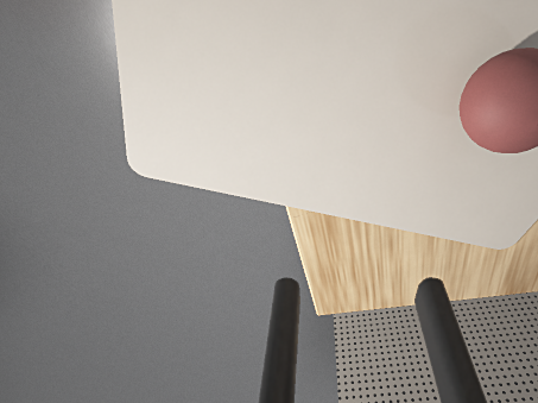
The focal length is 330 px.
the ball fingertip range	136 mm.
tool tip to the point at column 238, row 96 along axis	151 mm.
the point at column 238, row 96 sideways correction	64 mm left.
